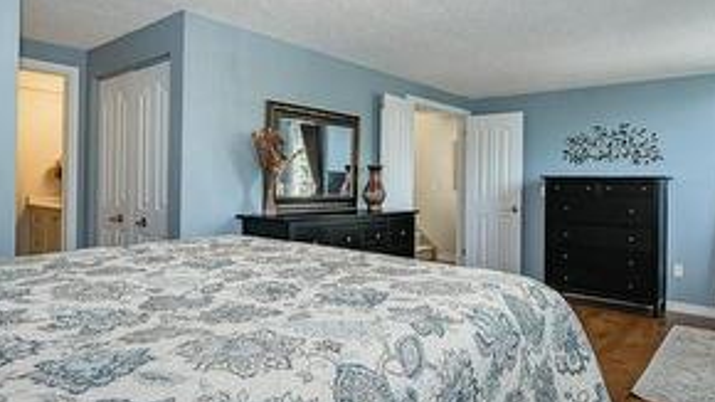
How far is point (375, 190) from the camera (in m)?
3.952
